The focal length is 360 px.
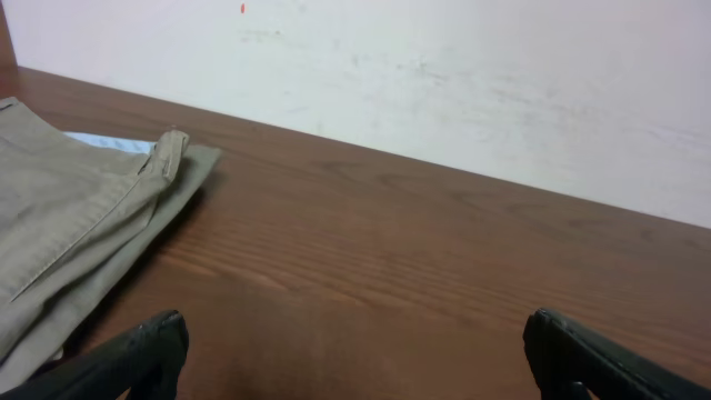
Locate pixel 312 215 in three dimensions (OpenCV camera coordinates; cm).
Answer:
(-5.4, 1.6, 42.3)

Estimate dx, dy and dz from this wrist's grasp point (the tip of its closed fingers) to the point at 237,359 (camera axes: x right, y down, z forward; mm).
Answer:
(-86, 79, 160)

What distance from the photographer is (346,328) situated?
29.9 cm

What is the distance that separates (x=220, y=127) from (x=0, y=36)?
37.2 centimetres

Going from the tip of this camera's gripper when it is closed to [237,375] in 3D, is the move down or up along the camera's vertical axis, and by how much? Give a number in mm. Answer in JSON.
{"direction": "down", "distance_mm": 86}

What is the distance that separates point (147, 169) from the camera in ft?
0.99

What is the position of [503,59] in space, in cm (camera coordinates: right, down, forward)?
(21.6, -21.1, 53.4)

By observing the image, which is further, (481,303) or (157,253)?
(481,303)

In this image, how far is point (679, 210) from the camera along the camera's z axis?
646mm

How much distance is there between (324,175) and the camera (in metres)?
0.51

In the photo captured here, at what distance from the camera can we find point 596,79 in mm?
541

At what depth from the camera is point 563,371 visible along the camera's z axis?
0.269 ft

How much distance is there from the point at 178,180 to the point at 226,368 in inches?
7.10

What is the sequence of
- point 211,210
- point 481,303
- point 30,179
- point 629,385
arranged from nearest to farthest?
point 629,385, point 30,179, point 481,303, point 211,210

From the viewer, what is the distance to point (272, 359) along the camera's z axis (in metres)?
0.26

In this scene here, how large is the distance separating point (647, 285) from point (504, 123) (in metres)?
0.30

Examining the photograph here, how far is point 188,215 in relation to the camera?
373 mm

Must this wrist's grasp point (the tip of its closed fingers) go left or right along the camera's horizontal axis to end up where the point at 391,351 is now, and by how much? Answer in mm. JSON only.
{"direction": "right", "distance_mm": 27}

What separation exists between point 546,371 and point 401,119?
532mm

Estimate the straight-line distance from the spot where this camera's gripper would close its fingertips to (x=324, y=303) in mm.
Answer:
230

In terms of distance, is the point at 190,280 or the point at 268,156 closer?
the point at 190,280

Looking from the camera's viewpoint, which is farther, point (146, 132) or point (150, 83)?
point (150, 83)

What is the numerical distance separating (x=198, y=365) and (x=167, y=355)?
19.0 cm

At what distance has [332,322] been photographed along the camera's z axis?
30.1 cm

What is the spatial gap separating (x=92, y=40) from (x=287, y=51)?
309 millimetres

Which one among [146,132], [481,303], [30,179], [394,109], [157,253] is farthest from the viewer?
[394,109]

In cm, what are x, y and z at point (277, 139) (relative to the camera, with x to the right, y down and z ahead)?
(-12.8, -9.7, 56.7)
